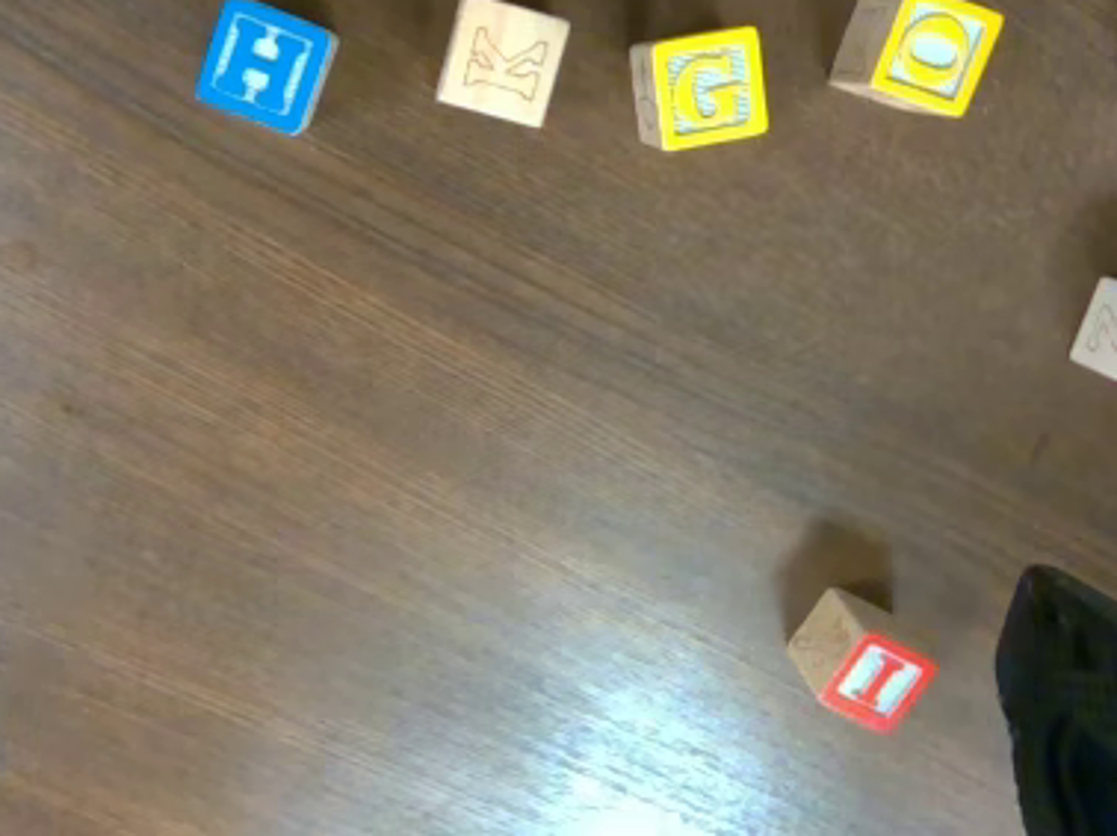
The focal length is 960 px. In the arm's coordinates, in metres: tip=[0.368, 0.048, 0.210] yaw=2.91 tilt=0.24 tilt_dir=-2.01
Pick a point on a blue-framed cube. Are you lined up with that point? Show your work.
Blue-framed cube: at (273, 51)
Spot straight below the gripper: (434, 260)
Offset right in the image ≈ -0.044 m
Offset up in the image ≈ 0.064 m
Image right, in the arm's axes = (cos(yaw), sin(yaw)) = (cos(2.91), sin(2.91)) = (-0.973, 0.230)
Image up, in the arm's axes = (-sin(yaw), cos(yaw)) = (-0.230, -0.973)
Move = offset right · image right + offset up · image up = -0.044 · (-0.973, 0.230) + 0.064 · (-0.230, -0.973) = (0.028, -0.072) m
Goal = tip + move = (0.368, 0.048) + (0.028, -0.072) = (0.396, -0.024) m
Length of the move = √(0.028² + (-0.072)²) = 0.077 m
Lined up (within 0.02 m)? 0.077 ≥ 0.02, so no
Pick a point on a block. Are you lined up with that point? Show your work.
Block: at (923, 36)
Spot straight below the gripper: (434, 260)
Offset right in the image ≈ 0.138 m
Offset up in the image ≈ 0.070 m
Image right, in the arm's axes = (cos(yaw), sin(yaw)) = (cos(2.91), sin(2.91)) = (-0.973, 0.230)
Image up, in the arm's axes = (-sin(yaw), cos(yaw)) = (-0.230, -0.973)
Move = offset right · image right + offset up · image up = 0.138 · (-0.973, 0.230) + 0.070 · (-0.230, -0.973) = (-0.150, -0.036) m
Goal = tip + move = (0.368, 0.048) + (-0.150, -0.036) = (0.218, 0.012) m
Length of the move = √((-0.150)² + (-0.036)²) = 0.154 m
Lined up (within 0.02 m)? 0.154 ≥ 0.02, so no
